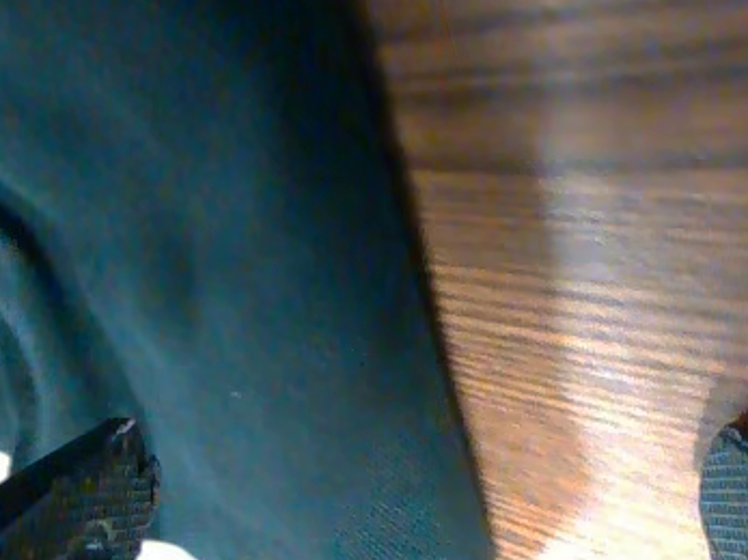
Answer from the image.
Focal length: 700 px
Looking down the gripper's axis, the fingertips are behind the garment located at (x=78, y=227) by 0.06 metres.
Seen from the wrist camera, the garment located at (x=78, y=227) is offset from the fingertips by 0.07 metres left.
